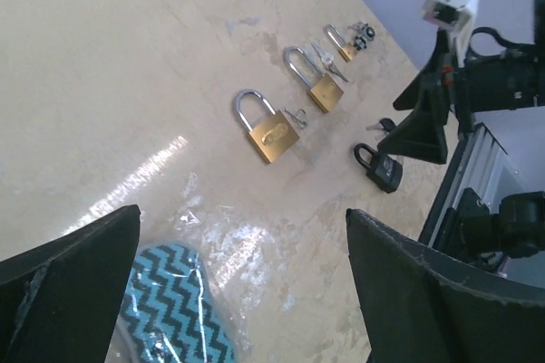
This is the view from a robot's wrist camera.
The distance separating the blue patterned case at (173, 324) from the fingertips is 8.3 inches.
With the gripper as reference, the black padlock at (384, 172) sits to the right.
Compared with the fingertips, the brass padlock at (274, 134) sits off to the side by 1.1 inches to the right.
